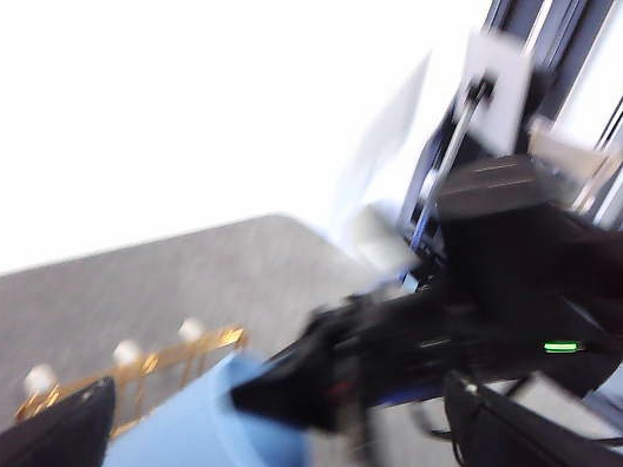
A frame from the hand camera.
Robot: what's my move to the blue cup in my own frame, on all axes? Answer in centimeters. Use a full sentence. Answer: In the tool frame, the blue cup is offset from the fingertips by 4.2 centimeters left, 12.0 centimeters down and 12.5 centimeters forward.
